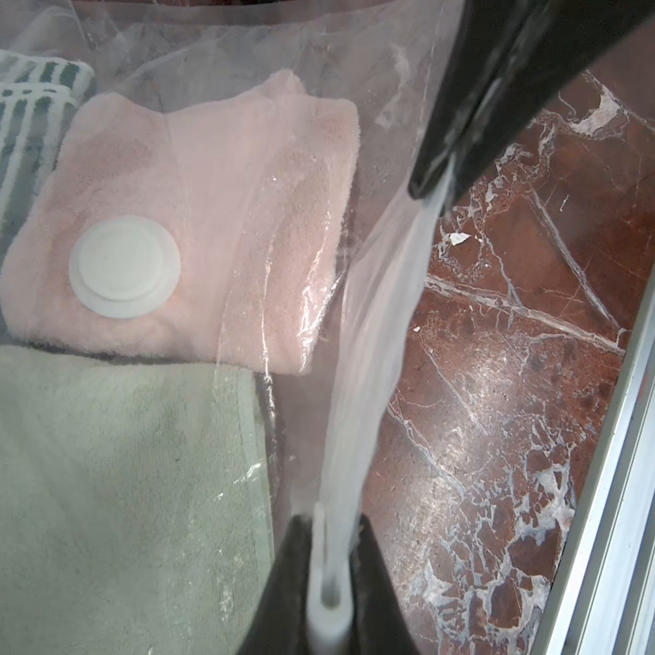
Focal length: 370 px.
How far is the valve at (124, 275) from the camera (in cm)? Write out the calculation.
Real size ≈ 5.0 cm
Edge pixels: (124, 215), (124, 319)
Size in pixels = 319 − 215 = 104 px
Depth = focal length × real size / size in pixels = 370 × 5.0 / 104 = 17.8 cm
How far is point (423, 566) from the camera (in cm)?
22.6
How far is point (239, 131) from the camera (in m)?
0.225
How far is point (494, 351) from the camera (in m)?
0.266
